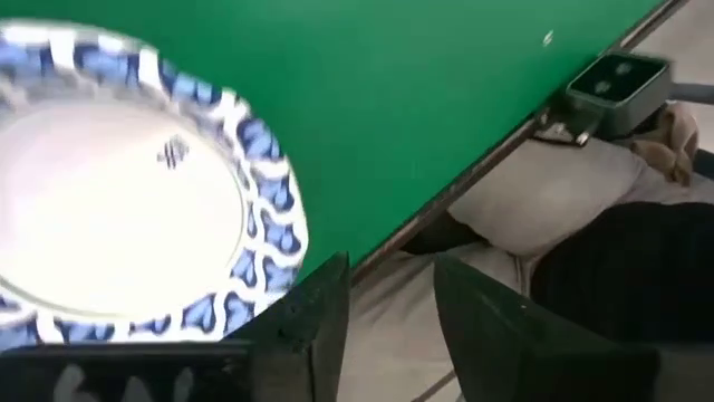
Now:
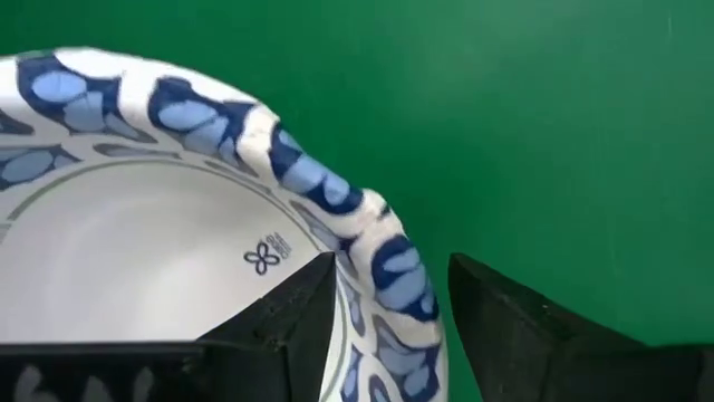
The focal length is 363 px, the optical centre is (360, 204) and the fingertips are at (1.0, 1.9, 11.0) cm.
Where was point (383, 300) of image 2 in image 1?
[252, 156]
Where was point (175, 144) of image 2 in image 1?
[93, 86]
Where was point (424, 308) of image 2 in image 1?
[273, 154]
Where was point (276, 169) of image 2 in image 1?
[166, 88]
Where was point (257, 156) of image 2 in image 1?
[152, 83]
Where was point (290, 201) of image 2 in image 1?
[178, 109]
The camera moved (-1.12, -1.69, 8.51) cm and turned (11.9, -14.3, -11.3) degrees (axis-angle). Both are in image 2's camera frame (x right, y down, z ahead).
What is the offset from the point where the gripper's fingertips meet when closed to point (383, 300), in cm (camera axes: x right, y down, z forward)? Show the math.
Match in image 1: (252, 156)
Lens distortion: small
Corrected for the turn = (252, 156) rotated by (-11.9, 14.3, 11.3) degrees = (349, 221)
Shift in y = 221 - 300 = -79 px
Pixels from centre = 221 - 204 = 17 px
Depth = (focal length * move down - pixels from centre * move ahead) / shift = (363 * (-1.69) - 17 * 8.51) / (-79) = (-613.47 - 144.67) / (-79) = -758.14 / (-79) = 9.6 cm
Right of the camera = (x - centre x) * depth / focal length = (383 - 360) * 9.6 / 363 = 0.6 cm
Down from the camera = (y - centre y) * depth / focal length = (300 - 204) * 9.6 / 363 = 2.5 cm
Offset = (right, down, depth) - fingertips = (0.6, 2.5, 9.6) - (1.0, 1.9, 11.0) = (-0.4, 0.6, -1.4) cm
If I closed now, would that point be between the fingertips? yes
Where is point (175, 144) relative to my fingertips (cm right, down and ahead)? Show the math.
Match in image 1: (93, 86)
Lens distortion: small
Corrected for the turn = (93, 86) rotated by (-11.9, 14.3, 11.3) degrees = (238, 141)
Shift in x = 238 - 175 = 63 px
Pixels from centre = 238 - 360 = -122 px
Depth = (focal length * move right - pixels from centre * move ahead) / shift = (363 * (-1.12) - (-122) * 8.51) / 63 = (-406.56 - (-1038.22)) / 63 = 631.66 / 63 = 10.0 cm
Right of the camera = (x - centre x) * depth / focal length = (175 - 360) * 10.0 / 363 = -5.1 cm
Down from the camera = (y - centre y) * depth / focal length = (144 - 204) * 10.0 / 363 = -1.7 cm
Offset = (right, down, depth) - fingertips = (-5.1, -1.7, 10.0) - (1.0, 1.9, 11.0) = (-6.1, -3.6, -1.0) cm
If I closed now, would that point be between the fingertips? no
